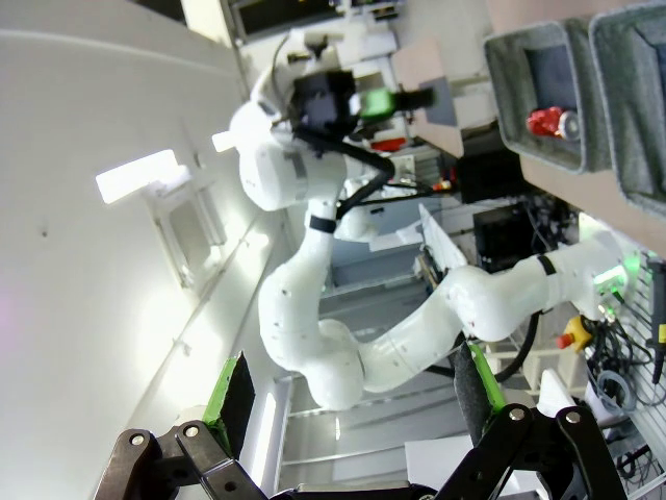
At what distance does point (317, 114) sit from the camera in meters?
0.423

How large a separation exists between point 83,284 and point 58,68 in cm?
128.7

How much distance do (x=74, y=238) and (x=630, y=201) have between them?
2.107 m

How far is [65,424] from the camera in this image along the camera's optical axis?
4.098 feet

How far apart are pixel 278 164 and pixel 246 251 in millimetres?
3549

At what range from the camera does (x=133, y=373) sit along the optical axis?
1.817m

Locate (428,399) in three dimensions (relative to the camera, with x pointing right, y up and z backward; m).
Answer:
(0.943, -1.388, -3.511)

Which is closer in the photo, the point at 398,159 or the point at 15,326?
the point at 15,326

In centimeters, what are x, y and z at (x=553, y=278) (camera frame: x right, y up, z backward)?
(44.3, -4.0, -67.8)

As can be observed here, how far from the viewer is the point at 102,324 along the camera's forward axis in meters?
1.694

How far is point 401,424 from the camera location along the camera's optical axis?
10.833 ft

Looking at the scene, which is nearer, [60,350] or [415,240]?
[60,350]

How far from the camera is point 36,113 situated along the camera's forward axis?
4.695 feet

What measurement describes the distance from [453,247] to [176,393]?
1.901 metres

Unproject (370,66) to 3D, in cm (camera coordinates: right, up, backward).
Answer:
(57.0, 286.0, -516.0)

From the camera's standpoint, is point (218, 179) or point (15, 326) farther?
point (218, 179)

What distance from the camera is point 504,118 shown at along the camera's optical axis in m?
0.665

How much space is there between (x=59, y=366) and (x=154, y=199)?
4.696ft

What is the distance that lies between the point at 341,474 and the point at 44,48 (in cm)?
366.1

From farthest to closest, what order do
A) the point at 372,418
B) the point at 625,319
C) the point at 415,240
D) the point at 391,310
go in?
1. the point at 391,310
2. the point at 372,418
3. the point at 415,240
4. the point at 625,319

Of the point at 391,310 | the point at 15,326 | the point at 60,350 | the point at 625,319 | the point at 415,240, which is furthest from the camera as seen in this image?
the point at 391,310

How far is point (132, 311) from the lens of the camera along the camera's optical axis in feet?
6.467

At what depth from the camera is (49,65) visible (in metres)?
1.511
